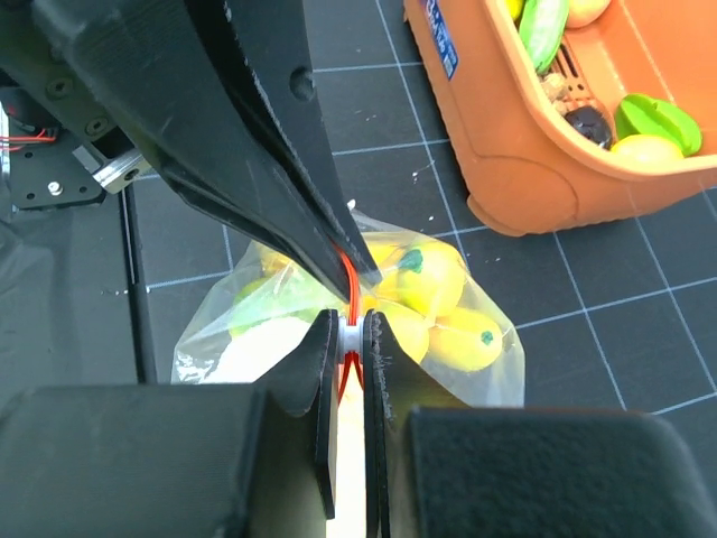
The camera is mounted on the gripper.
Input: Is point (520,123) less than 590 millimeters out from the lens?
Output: Yes.
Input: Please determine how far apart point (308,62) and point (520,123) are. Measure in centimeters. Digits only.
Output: 25
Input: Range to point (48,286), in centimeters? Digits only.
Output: 35
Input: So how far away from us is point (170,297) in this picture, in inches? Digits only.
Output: 14
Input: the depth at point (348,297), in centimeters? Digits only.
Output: 16
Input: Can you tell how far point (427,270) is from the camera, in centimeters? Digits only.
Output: 18
